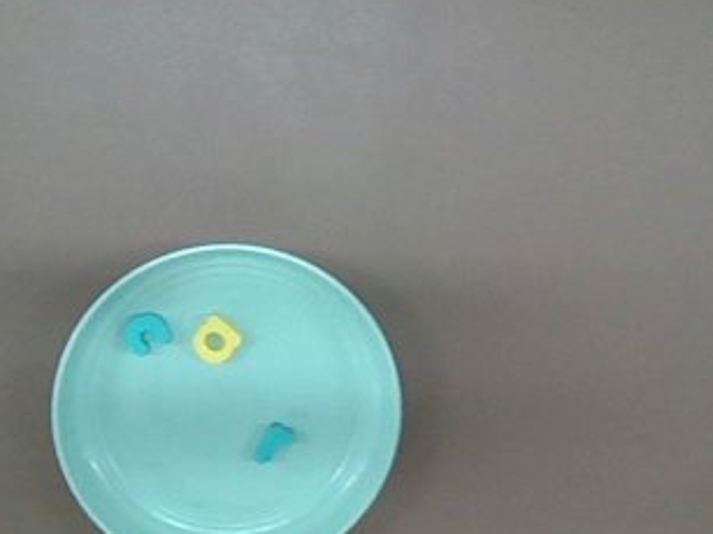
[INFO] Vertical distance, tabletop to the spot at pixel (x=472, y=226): 0.0 centimeters.
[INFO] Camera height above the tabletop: 52.9 centimeters.
